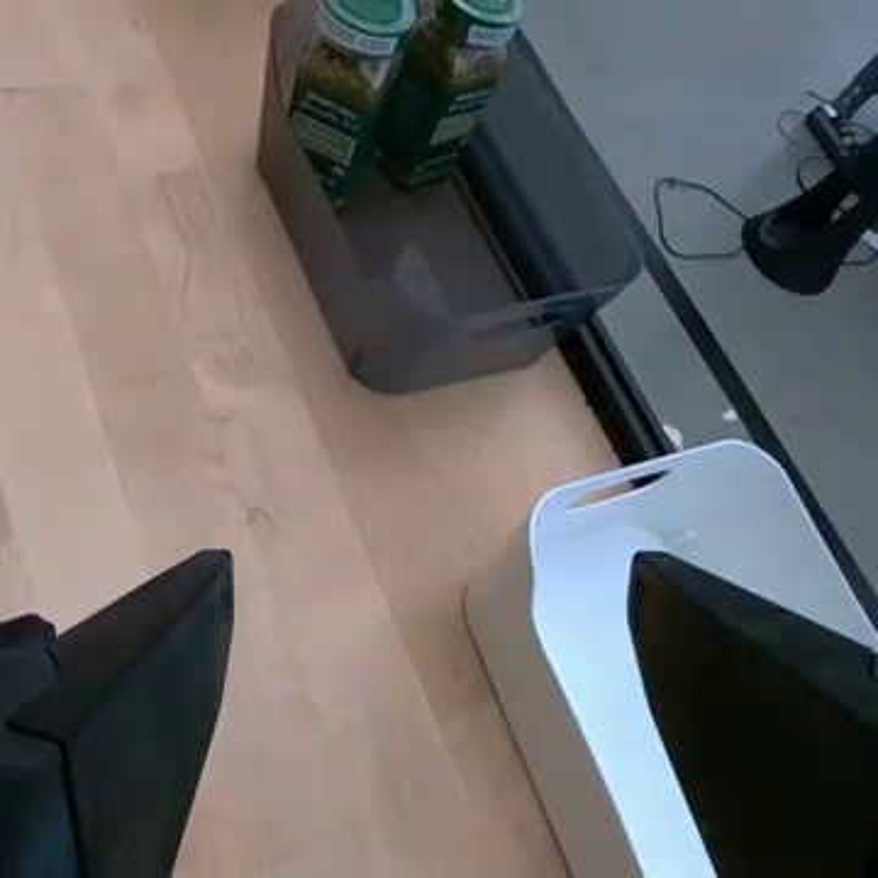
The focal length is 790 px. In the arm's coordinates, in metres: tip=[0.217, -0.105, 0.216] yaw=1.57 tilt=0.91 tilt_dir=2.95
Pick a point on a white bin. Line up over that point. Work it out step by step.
White bin: pixel (601, 625)
Spot straight below the gripper: (235, 780)
Offset right in the picture ~ 0.166 m
Offset up in the picture ~ 0.074 m
Picture right, in the arm's axes = (cos(yaw), sin(yaw)) = (cos(1.57), sin(1.57)) = (0.001, 1.000)
Picture up, in the arm's axes = (-sin(yaw), cos(yaw)) = (-1.000, 0.001)
Move = offset right * picture right + offset up * picture up = 0.166 * (0.001, 1.000) + 0.074 * (-1.000, 0.001) = (-0.074, 0.166) m
Target = tip + move = (0.217, -0.105) + (-0.074, 0.166) = (0.143, 0.061) m
Length of the move = sqrt((-0.074)**2 + 0.166**2) = 0.182 m
Already lined up (within 0.02 m)? 0.182 >= 0.02, so no
